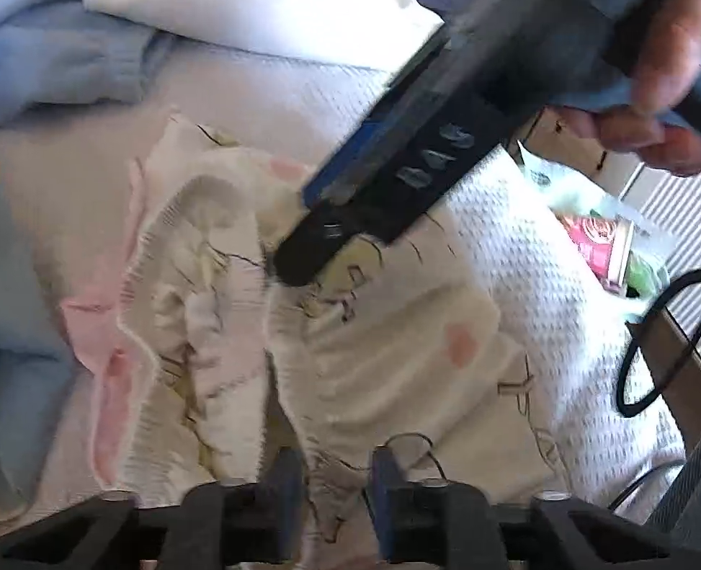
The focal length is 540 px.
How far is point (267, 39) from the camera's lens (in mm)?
383

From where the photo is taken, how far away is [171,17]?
33.8cm

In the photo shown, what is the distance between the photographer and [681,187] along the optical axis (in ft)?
2.20

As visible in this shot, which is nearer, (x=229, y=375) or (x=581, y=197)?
(x=229, y=375)

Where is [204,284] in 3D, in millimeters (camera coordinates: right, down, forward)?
(-55, -1, 199)

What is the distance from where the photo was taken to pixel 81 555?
0.06 metres

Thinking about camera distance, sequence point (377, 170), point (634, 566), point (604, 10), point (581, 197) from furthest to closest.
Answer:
point (581, 197) > point (377, 170) > point (604, 10) > point (634, 566)

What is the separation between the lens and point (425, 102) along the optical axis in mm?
125

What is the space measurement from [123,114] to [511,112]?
0.920 feet

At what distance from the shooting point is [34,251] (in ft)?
0.78

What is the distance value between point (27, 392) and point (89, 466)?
0.132 ft

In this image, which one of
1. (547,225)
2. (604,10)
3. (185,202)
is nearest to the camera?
(604,10)

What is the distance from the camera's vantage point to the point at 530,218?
354 mm

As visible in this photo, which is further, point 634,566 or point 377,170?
point 377,170

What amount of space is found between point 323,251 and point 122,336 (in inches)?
3.47

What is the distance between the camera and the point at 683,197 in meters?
0.67

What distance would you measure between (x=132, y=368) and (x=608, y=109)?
0.19m

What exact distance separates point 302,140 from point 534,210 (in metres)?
0.17

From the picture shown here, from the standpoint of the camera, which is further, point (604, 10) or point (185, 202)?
point (185, 202)

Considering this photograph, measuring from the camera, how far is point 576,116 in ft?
0.52

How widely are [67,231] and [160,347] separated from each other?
0.11 metres

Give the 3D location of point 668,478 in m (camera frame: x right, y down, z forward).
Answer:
(0.183, 0.106, 0.255)

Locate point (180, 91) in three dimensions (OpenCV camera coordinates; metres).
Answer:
(-0.116, -0.137, 0.346)
